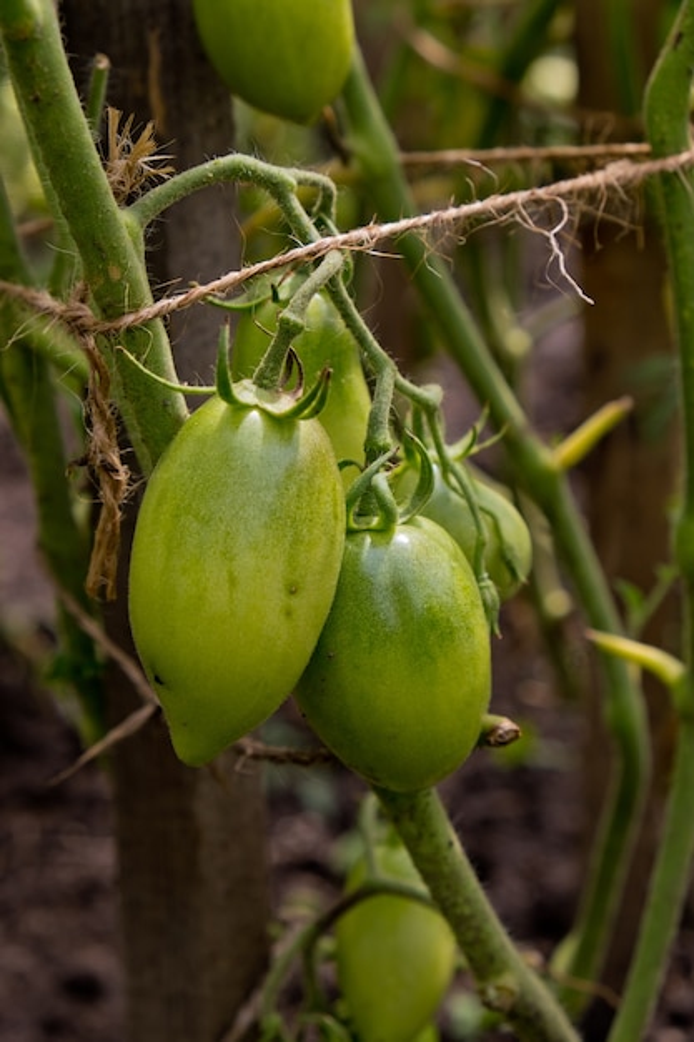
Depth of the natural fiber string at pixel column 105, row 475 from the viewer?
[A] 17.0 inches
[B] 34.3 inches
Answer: A
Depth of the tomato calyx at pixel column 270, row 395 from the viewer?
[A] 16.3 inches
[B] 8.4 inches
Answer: A
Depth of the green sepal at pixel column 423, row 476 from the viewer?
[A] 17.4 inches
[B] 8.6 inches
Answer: A
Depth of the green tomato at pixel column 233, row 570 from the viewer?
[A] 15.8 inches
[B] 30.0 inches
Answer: A
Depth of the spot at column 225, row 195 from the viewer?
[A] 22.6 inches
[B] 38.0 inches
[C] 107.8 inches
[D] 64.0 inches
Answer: A
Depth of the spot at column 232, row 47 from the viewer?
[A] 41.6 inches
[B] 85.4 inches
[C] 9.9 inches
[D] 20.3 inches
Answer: D
